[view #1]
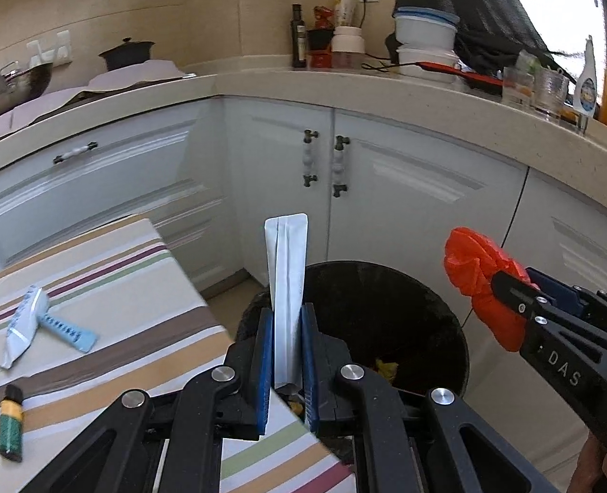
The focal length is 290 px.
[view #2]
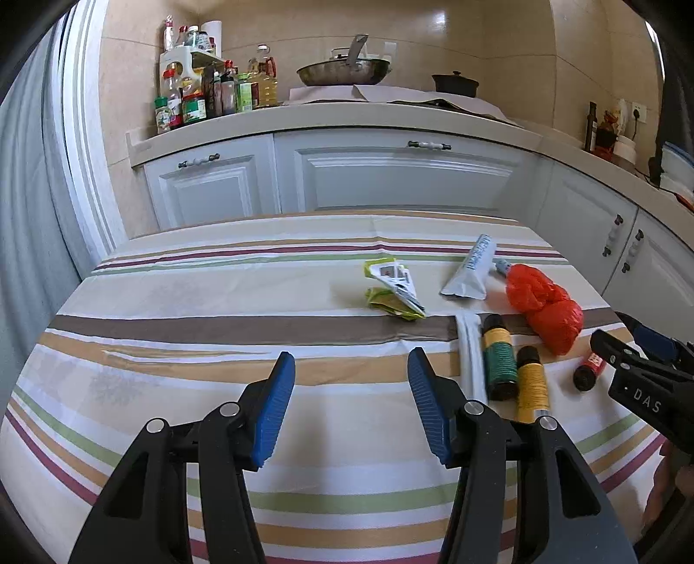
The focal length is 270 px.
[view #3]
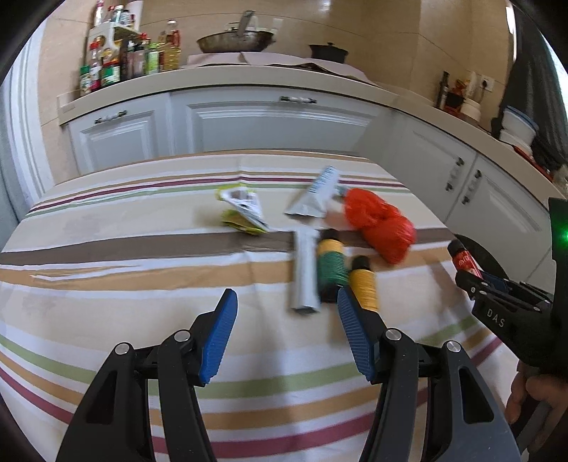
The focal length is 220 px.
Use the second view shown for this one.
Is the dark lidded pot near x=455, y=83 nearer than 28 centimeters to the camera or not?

no

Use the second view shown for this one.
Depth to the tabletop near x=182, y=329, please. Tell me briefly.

20 centimeters, roughly.

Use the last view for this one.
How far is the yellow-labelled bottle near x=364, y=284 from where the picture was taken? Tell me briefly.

Its depth is about 15 centimeters.

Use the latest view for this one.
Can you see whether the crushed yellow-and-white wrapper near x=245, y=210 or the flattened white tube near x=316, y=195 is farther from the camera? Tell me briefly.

The flattened white tube.

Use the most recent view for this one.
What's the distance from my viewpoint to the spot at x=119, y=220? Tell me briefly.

Somewhere near 20 centimeters.

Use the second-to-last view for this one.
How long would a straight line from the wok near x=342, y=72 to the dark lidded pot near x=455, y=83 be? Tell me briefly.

Somewhere around 42 centimeters.

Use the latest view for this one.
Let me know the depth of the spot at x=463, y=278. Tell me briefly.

It's 16 centimeters away.

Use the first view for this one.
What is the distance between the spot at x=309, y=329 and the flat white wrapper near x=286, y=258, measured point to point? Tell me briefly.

Estimated: 4 centimeters.

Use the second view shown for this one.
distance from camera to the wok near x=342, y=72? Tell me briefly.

Maybe 60 centimeters.

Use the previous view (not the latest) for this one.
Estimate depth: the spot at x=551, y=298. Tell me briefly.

Estimated at 18 centimeters.

